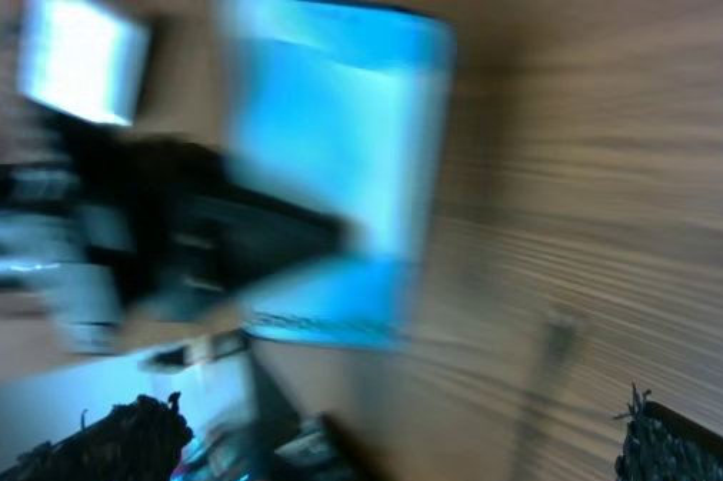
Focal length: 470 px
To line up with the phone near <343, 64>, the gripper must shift left.
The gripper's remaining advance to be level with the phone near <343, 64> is 11.7 centimeters.
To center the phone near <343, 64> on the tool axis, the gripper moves 2.5 centimeters to the left and 6.4 centimeters up.
